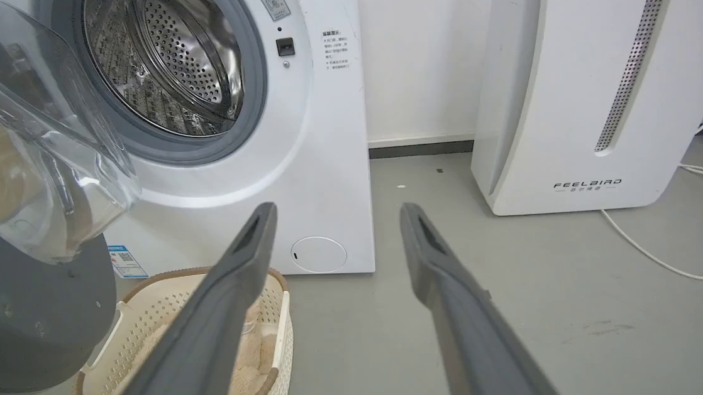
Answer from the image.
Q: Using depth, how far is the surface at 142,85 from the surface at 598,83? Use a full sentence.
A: The real-world distance between the surface at 142,85 and the surface at 598,83 is approximately 95.9 centimeters.
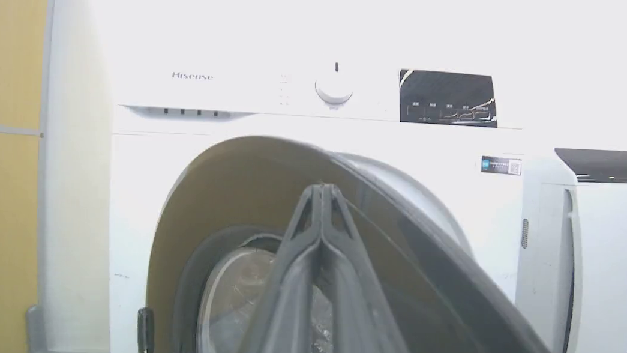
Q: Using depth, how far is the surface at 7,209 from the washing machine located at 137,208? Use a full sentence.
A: The real-world distance between the surface at 7,209 and the washing machine located at 137,208 is approximately 70.1 centimeters.
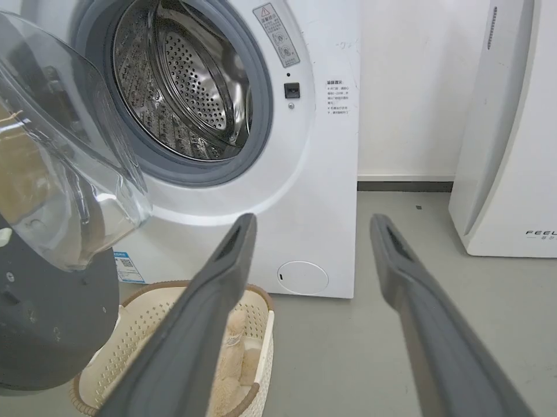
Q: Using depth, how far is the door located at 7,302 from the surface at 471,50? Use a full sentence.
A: The real-world distance between the door located at 7,302 and the surface at 471,50 is approximately 100.0 centimeters.
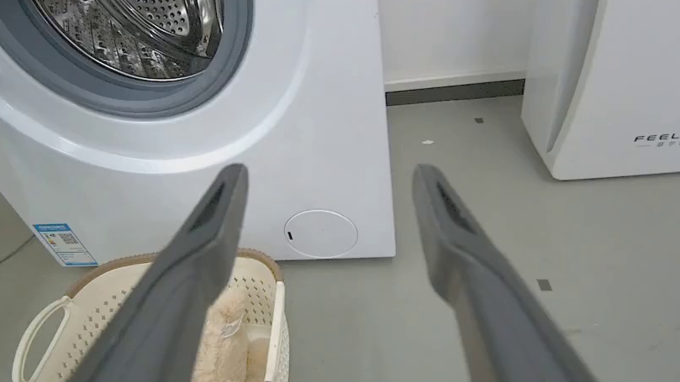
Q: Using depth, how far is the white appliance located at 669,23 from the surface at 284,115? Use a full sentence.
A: The real-world distance between the white appliance located at 669,23 and the surface at 284,115 is approximately 53.8 centimeters.
